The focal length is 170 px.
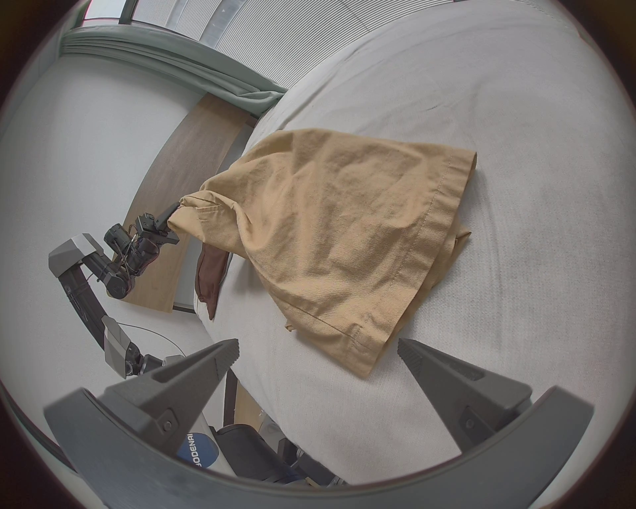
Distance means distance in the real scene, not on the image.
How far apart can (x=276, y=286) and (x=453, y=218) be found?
0.141m

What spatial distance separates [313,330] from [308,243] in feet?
0.232

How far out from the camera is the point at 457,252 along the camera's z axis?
10.9 centimetres

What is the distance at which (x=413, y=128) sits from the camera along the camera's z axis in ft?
0.534

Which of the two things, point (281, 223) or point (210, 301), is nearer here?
point (281, 223)

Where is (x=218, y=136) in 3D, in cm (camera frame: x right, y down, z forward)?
(-67.6, -80.2, 92.2)

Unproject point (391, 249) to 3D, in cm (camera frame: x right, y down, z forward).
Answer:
(5.3, -0.4, 11.8)

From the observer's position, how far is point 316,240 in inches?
5.62

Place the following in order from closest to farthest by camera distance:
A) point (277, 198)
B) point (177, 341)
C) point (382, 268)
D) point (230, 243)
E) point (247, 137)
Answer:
1. point (382, 268)
2. point (277, 198)
3. point (230, 243)
4. point (177, 341)
5. point (247, 137)

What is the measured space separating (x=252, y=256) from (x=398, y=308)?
121mm

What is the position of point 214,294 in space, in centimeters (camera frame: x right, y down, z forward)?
(-31.7, 12.2, 47.0)

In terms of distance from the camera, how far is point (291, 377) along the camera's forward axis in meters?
0.192

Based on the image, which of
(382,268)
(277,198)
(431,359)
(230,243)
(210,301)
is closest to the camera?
(431,359)

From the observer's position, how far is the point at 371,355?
108mm

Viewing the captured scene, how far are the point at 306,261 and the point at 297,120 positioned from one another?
527 mm

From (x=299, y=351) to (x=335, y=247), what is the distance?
14.3cm

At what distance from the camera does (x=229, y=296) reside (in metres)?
0.407

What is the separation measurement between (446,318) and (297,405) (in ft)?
0.649

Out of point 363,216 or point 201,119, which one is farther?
point 201,119

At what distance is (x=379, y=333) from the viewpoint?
0.108 meters

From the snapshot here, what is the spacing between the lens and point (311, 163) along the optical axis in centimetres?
16.4

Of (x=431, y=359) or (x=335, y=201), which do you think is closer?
(x=431, y=359)

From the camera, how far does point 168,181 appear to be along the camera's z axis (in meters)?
0.731
